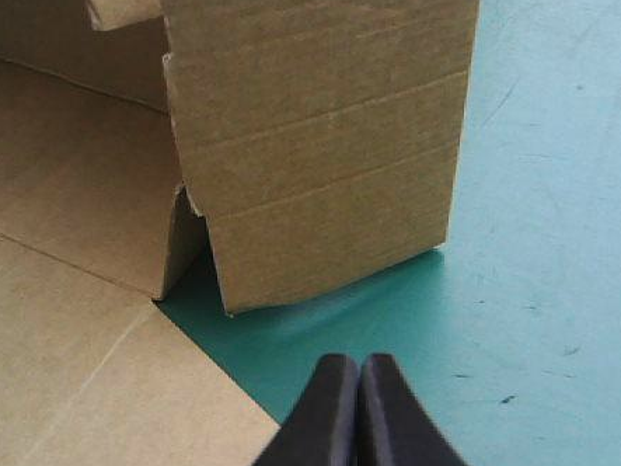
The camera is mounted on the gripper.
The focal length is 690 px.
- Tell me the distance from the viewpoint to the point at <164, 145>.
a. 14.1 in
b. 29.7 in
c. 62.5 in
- a
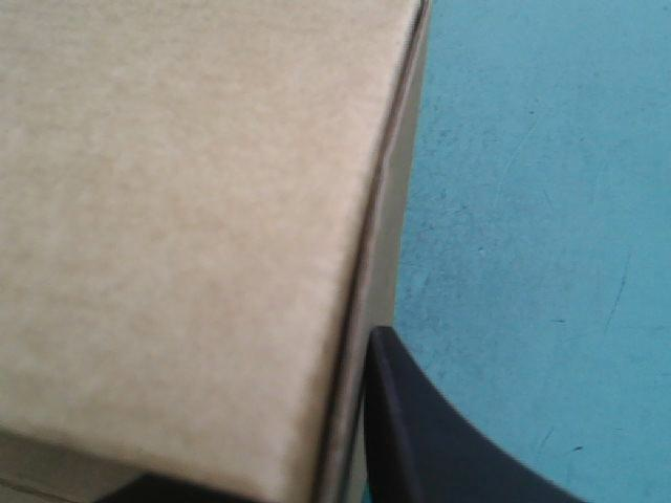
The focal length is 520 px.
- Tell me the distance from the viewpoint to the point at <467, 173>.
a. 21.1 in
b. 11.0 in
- b
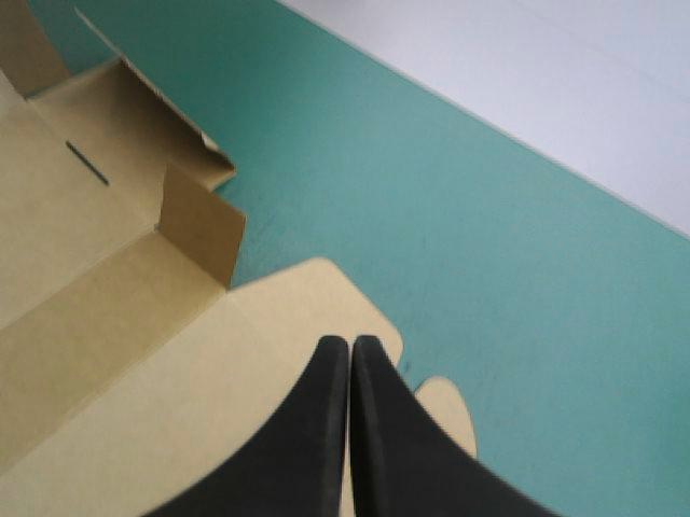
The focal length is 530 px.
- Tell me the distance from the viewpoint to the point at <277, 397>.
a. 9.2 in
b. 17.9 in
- b
